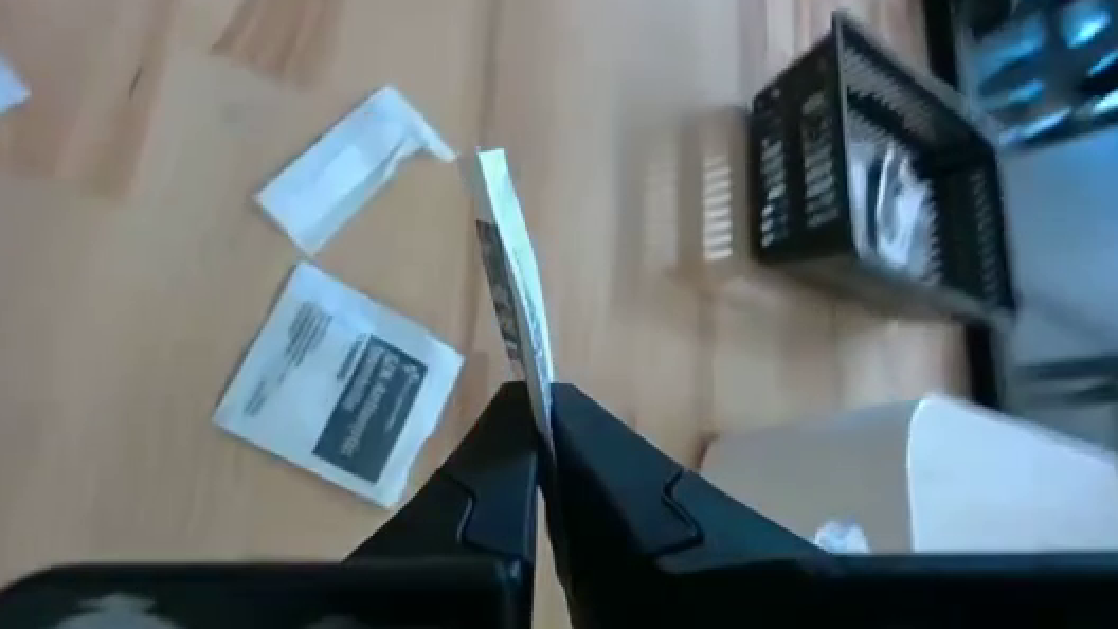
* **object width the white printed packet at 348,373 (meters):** 0.056
